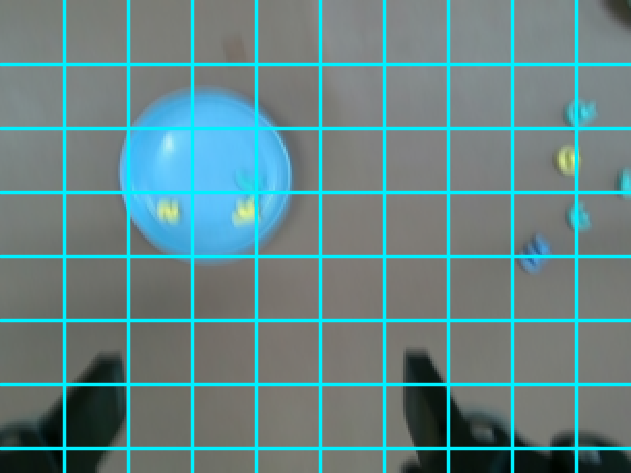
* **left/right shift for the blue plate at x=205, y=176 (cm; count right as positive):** -10.0
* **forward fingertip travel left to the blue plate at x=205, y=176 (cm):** 40.9
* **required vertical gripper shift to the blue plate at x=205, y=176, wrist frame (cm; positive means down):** -3.8
